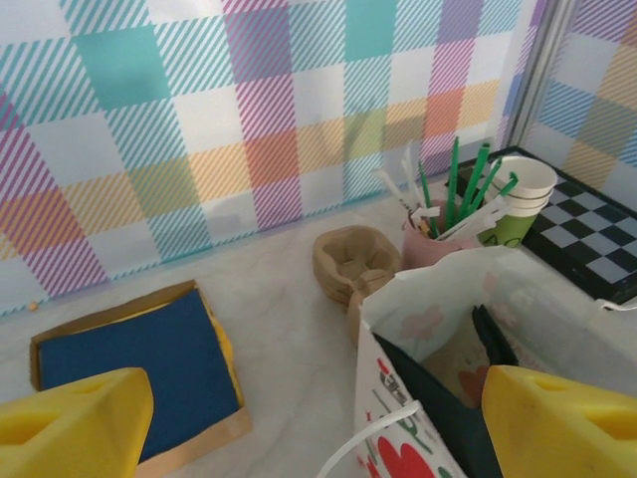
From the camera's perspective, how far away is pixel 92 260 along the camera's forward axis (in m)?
0.607

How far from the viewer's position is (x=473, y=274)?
279 mm

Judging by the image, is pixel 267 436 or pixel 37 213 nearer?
pixel 267 436

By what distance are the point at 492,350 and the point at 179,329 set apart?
14.80 inches

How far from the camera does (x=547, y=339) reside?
261 mm

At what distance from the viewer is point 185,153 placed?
57.3cm

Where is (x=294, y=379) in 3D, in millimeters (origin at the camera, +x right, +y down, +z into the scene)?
(-23, 174, 486)

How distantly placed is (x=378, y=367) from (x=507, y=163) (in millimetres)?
462

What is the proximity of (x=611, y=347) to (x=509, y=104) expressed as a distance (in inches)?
28.97

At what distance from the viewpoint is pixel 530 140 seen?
0.853 meters

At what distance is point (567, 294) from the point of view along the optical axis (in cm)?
24.1

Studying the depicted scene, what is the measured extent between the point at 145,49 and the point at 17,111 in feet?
0.541

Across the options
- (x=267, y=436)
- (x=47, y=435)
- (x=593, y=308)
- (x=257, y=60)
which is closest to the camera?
(x=47, y=435)

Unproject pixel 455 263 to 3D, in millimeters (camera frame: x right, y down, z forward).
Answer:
(96, 16, 263)

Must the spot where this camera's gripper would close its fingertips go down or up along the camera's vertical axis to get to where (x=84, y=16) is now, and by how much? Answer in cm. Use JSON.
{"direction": "up", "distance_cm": 28.3}

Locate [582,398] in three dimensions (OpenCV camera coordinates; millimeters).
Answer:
(50, 29, 71)

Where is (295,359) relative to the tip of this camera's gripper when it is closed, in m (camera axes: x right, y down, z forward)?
(-0.024, 0.120, 0.414)

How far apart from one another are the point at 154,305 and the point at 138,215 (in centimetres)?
15.3

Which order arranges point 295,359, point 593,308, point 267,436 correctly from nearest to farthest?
point 593,308 → point 267,436 → point 295,359

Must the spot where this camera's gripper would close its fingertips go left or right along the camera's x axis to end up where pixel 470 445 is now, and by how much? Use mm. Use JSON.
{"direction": "right", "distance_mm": 93}

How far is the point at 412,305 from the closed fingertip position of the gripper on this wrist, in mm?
193

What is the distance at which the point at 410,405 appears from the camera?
0.192 m

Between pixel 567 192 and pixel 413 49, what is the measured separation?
0.372 meters

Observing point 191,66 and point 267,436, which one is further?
point 191,66

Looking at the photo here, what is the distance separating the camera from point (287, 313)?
1.845 ft

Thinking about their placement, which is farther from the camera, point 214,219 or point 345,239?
point 214,219

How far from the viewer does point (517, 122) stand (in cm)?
84.4
